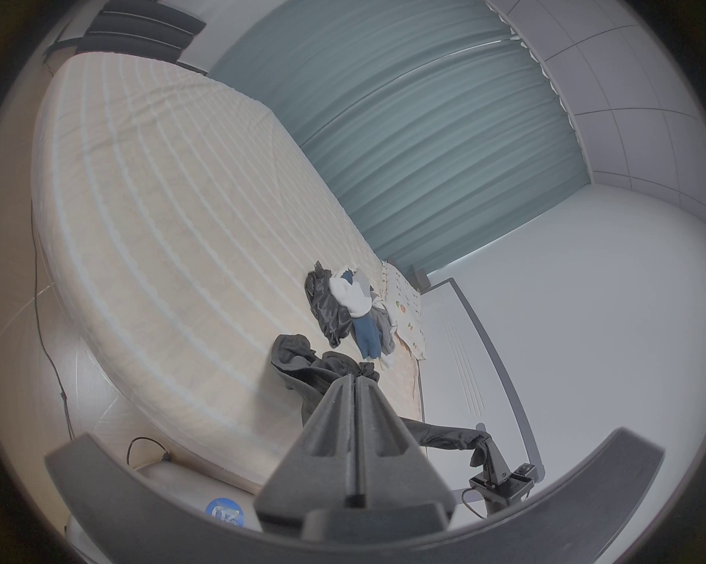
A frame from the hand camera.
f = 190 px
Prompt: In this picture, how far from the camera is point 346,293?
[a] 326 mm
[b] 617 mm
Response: [b]

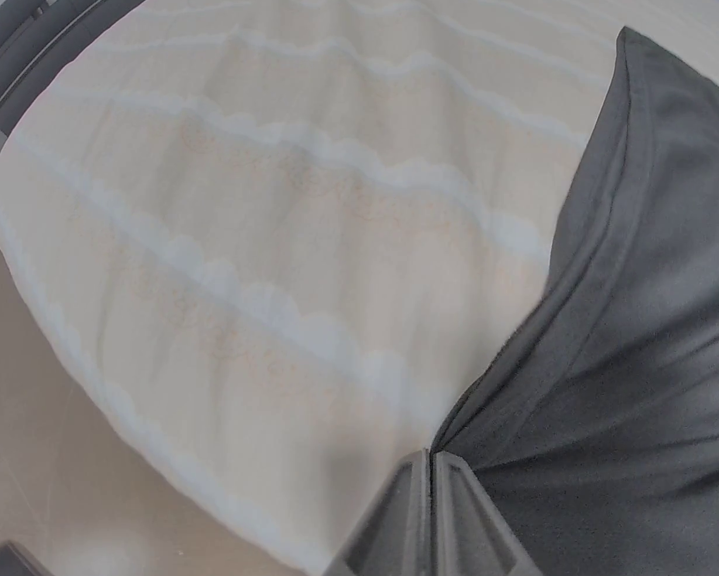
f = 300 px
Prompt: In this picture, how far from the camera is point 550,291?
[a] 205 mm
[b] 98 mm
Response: [b]

